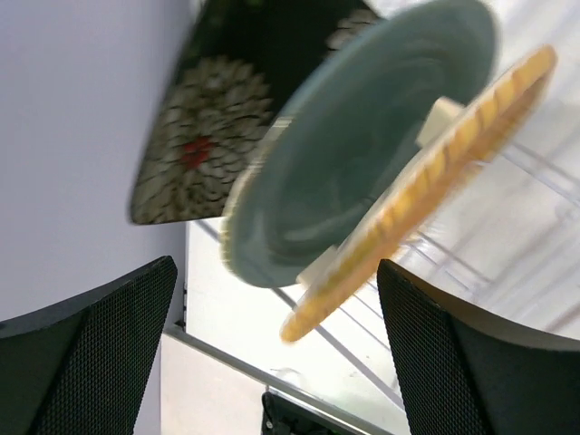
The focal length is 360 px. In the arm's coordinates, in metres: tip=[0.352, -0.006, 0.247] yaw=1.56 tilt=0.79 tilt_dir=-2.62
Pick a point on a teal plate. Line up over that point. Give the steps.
Teal plate: at (337, 145)
Spot straight below the gripper: (368, 206)
Gap right in the image ≈ -0.003 m
Gap up in the image ≈ 0.047 m
Image right, in the arm's axes = (cos(yaw), sin(yaw)) = (cos(1.56), sin(1.56)) = (0.011, 1.000)
Image up, in the arm's axes = (-sin(yaw), cos(yaw)) = (-1.000, 0.011)
Move = gap right * image right + gap up * image up = -0.003 * (0.011, 1.000) + 0.047 * (-1.000, 0.011) = (-0.047, -0.002) m
New position = tip + move = (0.352, -0.006) + (-0.047, -0.002) = (0.305, -0.008) m
Length of the move = sqrt((-0.047)^2 + (-0.002)^2) = 0.047 m
Lined up before the move (within 0.02 m)? 0.047 >= 0.02, so no
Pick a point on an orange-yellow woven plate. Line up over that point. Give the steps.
Orange-yellow woven plate: at (478, 133)
Spot straight below the gripper: (368, 206)
Gap right in the image ≈ 0.071 m
Gap up in the image ≈ 0.054 m
Image right, in the arm's axes = (cos(yaw), sin(yaw)) = (cos(1.56), sin(1.56)) = (0.011, 1.000)
Image up, in the arm's axes = (-sin(yaw), cos(yaw)) = (-1.000, 0.011)
Move = gap right * image right + gap up * image up = 0.071 * (0.011, 1.000) + 0.054 * (-1.000, 0.011) = (-0.053, 0.072) m
New position = tip + move = (0.352, -0.006) + (-0.053, 0.072) = (0.299, 0.066) m
Length of the move = sqrt((-0.053)^2 + 0.072^2) = 0.089 m
Lined up before the move (within 0.02 m)? 0.089 >= 0.02, so no
